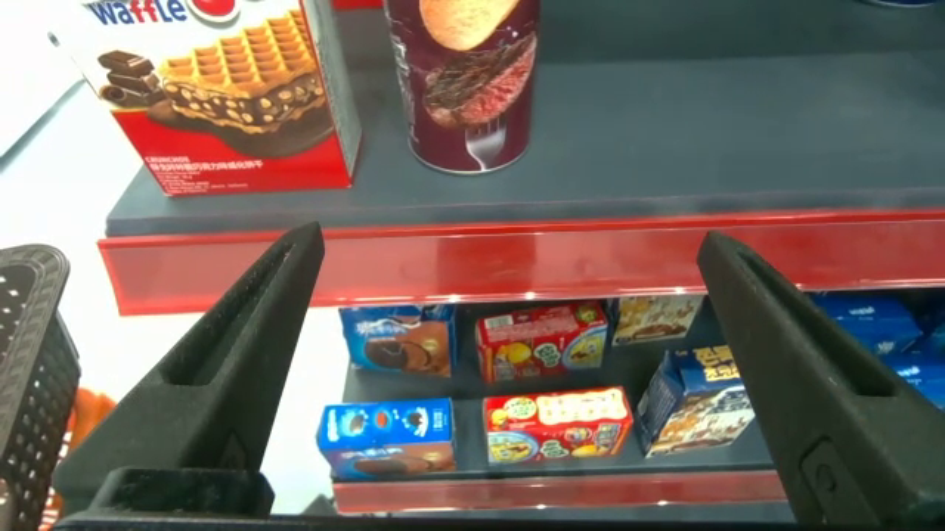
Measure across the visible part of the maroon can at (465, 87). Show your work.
True span ≈ 5.7 cm
Edge pixels: (400, 87), (532, 87)
Span in the image = 532 - 400 = 132 px
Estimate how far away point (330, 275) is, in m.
0.221
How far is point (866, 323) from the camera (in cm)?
45.6
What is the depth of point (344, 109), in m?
0.215
